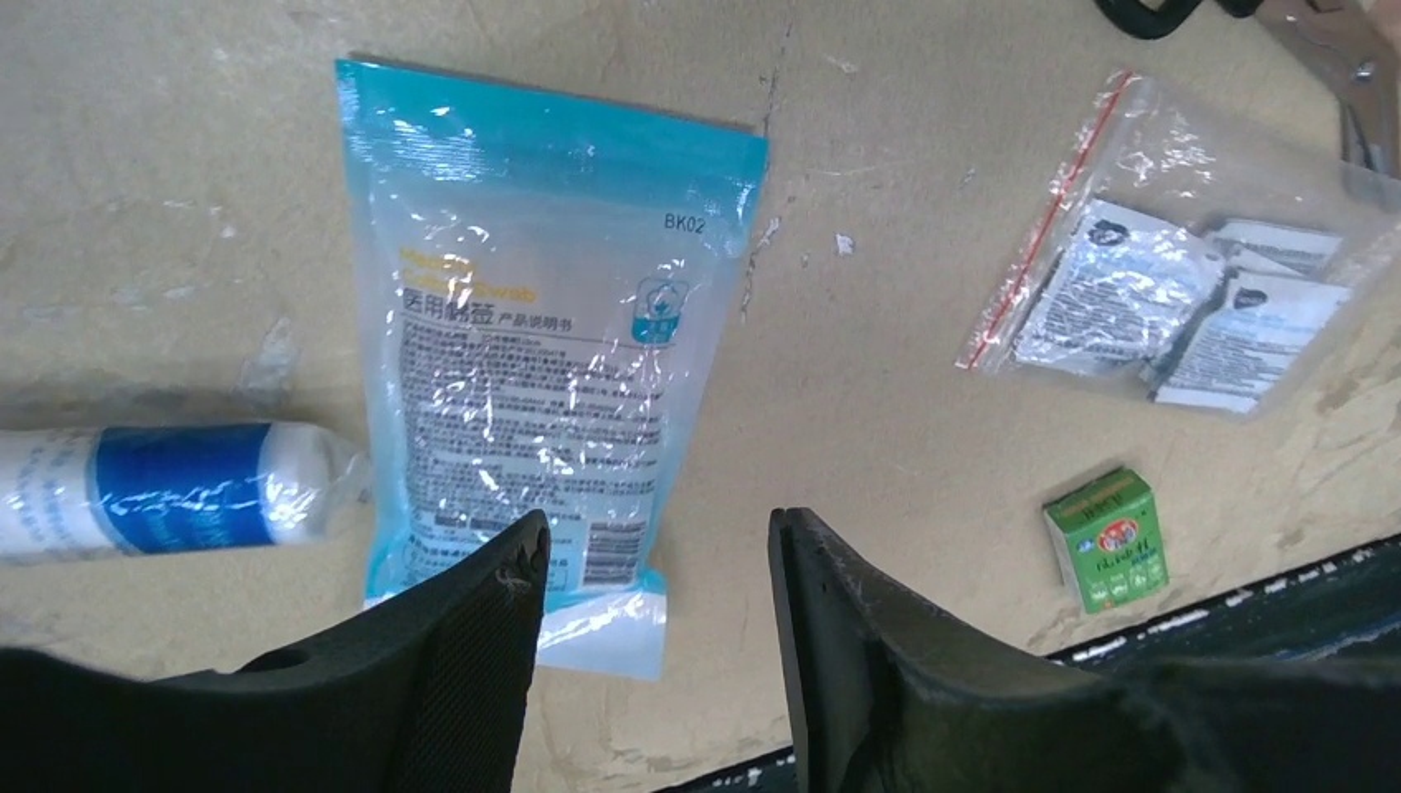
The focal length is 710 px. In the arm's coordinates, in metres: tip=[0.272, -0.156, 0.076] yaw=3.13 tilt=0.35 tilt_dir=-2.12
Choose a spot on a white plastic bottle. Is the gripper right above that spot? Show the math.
White plastic bottle: at (114, 491)
Where the gripper would land: (646, 399)
Offset right in the image ≈ -0.123 m
Offset up in the image ≈ -0.002 m
Image right, in the arm's axes = (cos(yaw), sin(yaw)) = (cos(3.13), sin(3.13)) = (-1.000, 0.012)
Image up, in the arm's axes = (-sin(yaw), cos(yaw)) = (-0.012, -1.000)
Move = offset right × image right + offset up × image up = -0.123 × (-1.000, 0.012) + (-0.002) × (-0.012, -1.000) = (0.123, 0.001) m
Goal = tip + move = (0.272, -0.156) + (0.123, 0.001) = (0.395, -0.155) m
Length of the move = √(0.123² + 0.001²) = 0.123 m
Lined up (within 0.02 m)? 0.123 ≥ 0.02, so no
